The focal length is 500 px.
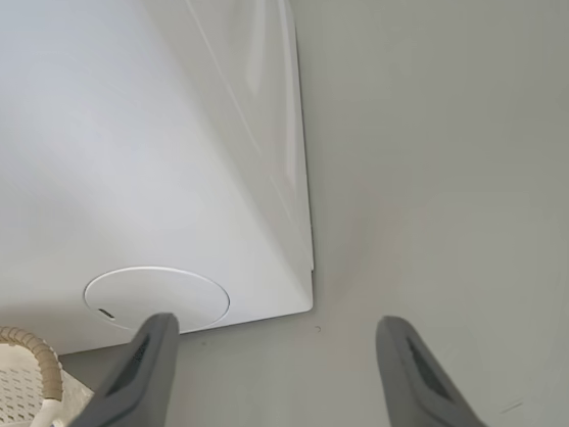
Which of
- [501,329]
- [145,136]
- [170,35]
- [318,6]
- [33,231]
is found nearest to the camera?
[170,35]

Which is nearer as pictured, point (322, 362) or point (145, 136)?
point (145, 136)

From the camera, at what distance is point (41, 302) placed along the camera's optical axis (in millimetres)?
362

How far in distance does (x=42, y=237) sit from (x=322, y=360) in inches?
8.54

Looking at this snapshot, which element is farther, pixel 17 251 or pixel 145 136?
pixel 17 251

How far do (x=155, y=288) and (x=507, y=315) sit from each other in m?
0.250

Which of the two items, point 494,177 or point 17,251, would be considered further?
point 494,177

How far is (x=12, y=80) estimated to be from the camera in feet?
0.679

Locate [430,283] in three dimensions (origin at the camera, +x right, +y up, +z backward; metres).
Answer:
(0.112, -0.054, -0.386)

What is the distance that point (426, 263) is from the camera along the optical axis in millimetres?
397

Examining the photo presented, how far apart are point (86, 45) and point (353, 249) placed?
0.281m

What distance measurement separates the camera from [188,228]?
0.299 metres

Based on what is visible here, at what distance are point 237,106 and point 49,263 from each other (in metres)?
0.162

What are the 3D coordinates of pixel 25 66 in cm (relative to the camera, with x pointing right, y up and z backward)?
(-10.6, 6.0, -20.3)

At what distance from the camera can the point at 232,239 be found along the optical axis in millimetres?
310

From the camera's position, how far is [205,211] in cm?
28.7

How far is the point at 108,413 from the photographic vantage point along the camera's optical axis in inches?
2.86

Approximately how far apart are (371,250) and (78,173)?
0.808 feet

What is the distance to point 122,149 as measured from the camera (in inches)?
9.59

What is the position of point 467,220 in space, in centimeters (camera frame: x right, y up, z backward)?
(14.7, -0.6, -40.7)

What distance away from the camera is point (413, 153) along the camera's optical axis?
0.460m

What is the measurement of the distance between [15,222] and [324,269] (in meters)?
0.239

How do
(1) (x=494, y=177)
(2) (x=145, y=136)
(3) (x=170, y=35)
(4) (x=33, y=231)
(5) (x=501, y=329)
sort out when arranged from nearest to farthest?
(3) (x=170, y=35) < (2) (x=145, y=136) < (4) (x=33, y=231) < (5) (x=501, y=329) < (1) (x=494, y=177)
